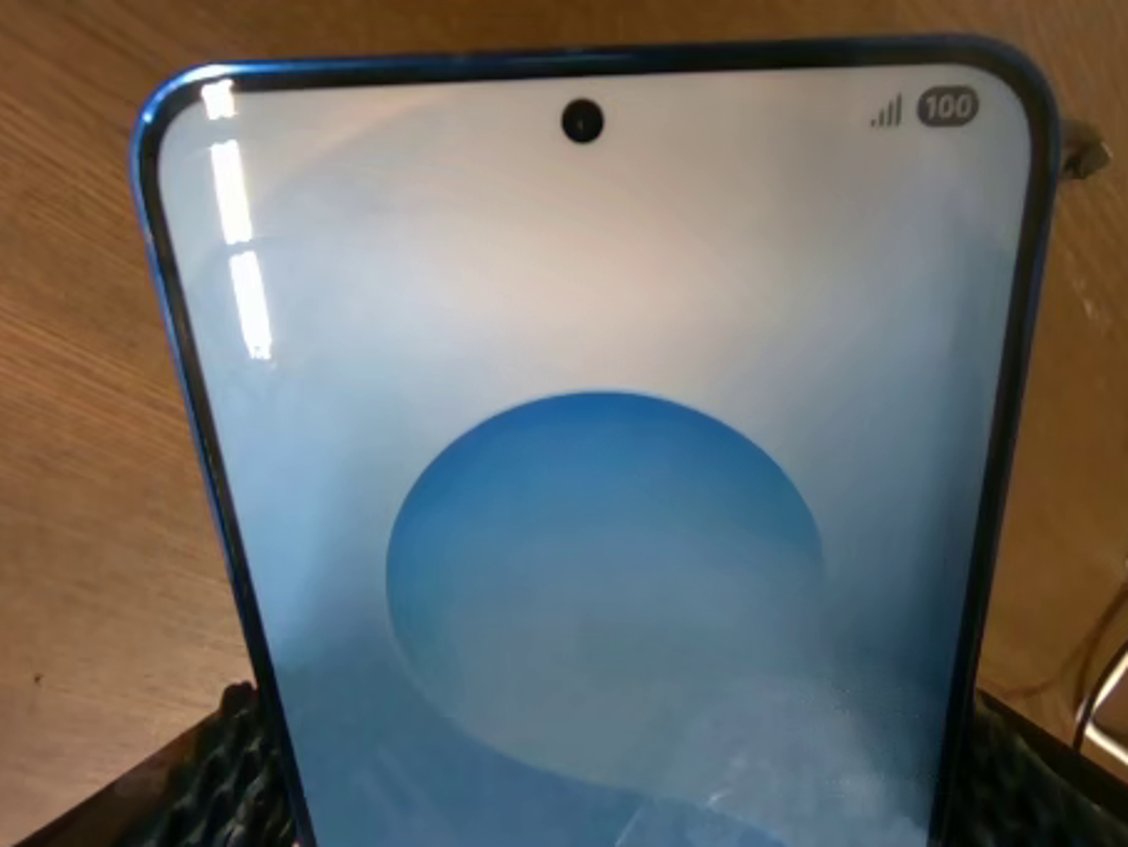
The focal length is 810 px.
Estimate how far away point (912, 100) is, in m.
0.062
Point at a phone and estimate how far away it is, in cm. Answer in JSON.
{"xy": [603, 295], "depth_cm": 6.9}
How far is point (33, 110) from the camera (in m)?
0.190
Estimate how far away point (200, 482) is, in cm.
24.4
